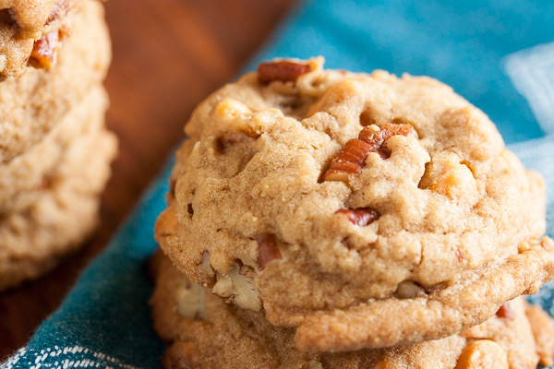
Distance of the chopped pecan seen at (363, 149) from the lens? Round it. 14 centimeters.
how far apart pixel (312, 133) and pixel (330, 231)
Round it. 2 centimeters.
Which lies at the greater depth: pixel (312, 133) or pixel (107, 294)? Pixel (107, 294).
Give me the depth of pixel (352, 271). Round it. 13 centimeters.
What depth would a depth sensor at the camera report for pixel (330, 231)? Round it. 13 centimeters.
